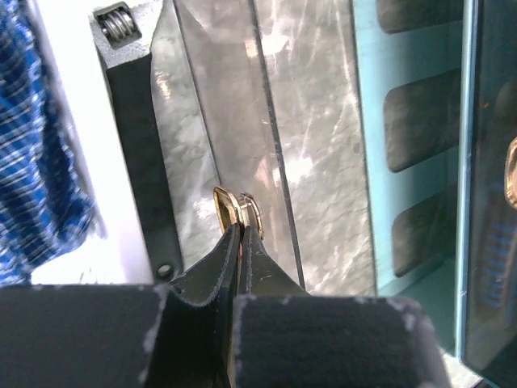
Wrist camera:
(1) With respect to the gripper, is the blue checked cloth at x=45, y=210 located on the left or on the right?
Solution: Easy: left.
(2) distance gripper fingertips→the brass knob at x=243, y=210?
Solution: About 1.4 centimeters.
